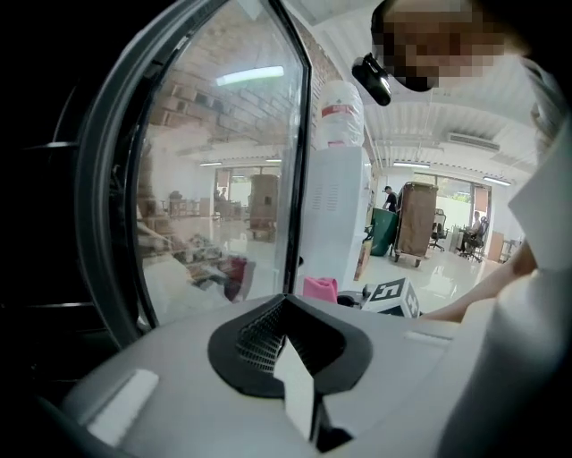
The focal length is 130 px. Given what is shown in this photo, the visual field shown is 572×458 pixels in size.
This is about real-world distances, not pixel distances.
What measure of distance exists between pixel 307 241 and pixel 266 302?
0.58 metres

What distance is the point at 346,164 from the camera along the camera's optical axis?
0.52 metres

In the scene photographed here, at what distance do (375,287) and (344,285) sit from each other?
0.47m

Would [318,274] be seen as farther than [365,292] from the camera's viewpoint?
Yes

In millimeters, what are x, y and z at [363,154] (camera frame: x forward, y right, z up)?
(480, 321, 306)

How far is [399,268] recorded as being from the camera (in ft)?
4.37

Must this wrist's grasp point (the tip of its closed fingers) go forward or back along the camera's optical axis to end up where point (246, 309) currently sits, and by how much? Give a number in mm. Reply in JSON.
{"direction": "back", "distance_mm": 32}

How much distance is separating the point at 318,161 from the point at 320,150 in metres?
0.06

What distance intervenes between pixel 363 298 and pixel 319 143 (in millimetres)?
698

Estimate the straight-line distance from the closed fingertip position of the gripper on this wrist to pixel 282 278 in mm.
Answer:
285

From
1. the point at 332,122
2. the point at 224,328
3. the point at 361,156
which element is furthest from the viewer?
the point at 332,122

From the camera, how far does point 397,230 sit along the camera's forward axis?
165.8cm

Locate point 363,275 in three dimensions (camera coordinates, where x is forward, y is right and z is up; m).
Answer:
(1.125, 0.718, -0.463)

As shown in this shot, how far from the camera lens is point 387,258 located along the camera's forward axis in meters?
1.67

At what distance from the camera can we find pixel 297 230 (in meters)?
0.36

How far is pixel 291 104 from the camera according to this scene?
0.27 metres

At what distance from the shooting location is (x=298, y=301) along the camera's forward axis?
0.310ft

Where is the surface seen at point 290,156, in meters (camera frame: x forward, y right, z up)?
(0.315, 0.010, 0.179)

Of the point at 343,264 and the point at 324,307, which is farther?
the point at 343,264

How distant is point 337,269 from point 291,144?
1.760 ft

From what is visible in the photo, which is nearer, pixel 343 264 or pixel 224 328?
pixel 224 328

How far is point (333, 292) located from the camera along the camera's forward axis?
0.727 feet

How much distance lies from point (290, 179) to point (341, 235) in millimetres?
363

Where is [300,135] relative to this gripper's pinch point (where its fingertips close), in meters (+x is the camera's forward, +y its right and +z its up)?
(0.206, 0.028, 0.297)

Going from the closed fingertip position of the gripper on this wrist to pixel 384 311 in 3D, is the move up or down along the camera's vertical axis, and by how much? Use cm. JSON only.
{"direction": "down", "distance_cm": 5.5}

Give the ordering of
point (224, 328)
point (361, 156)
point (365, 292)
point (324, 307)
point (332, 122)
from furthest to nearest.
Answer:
point (332, 122) → point (361, 156) → point (365, 292) → point (324, 307) → point (224, 328)

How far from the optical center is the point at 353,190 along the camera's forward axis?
0.52 meters
